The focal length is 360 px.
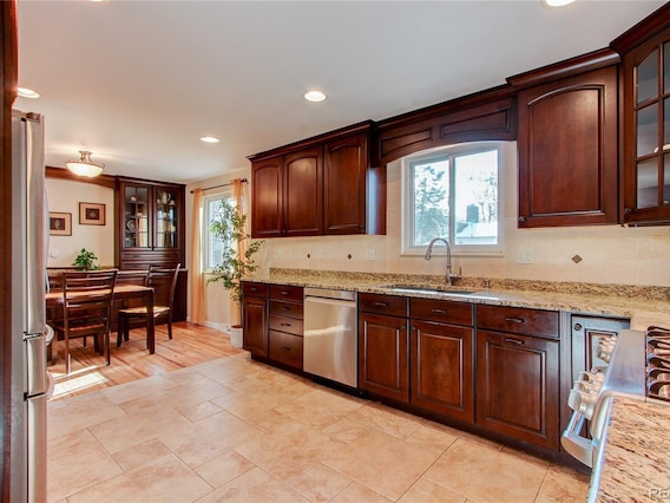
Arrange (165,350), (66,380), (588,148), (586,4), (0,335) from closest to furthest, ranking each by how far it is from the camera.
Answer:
1. (0,335)
2. (586,4)
3. (588,148)
4. (66,380)
5. (165,350)

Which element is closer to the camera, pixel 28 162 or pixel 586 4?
pixel 28 162

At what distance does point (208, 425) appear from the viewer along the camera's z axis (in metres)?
2.47

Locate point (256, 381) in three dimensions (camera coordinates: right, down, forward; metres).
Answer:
(-0.70, 1.17, 3.26)

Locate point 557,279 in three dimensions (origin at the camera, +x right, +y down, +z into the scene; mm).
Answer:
(1509, 188, 2376)

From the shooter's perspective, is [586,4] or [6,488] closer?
[6,488]

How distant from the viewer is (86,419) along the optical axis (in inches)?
102

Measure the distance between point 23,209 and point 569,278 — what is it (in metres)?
2.87

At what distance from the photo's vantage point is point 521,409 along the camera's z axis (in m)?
2.03

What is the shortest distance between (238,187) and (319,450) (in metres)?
3.69

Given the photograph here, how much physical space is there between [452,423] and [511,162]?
189 cm

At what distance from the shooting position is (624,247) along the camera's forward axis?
214cm

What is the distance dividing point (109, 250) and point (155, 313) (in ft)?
6.45

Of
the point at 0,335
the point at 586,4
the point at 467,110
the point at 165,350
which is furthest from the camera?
the point at 165,350

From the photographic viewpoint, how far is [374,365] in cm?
273

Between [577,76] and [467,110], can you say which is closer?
[577,76]

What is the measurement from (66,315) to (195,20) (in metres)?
3.15

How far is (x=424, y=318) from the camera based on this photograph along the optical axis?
243 centimetres

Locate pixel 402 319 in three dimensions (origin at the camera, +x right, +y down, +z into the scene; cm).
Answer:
(49, 48, 255)

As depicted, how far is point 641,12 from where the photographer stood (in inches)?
64.0

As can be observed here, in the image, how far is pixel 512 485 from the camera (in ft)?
5.82

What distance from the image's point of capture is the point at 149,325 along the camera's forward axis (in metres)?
4.20

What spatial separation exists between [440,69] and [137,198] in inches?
204
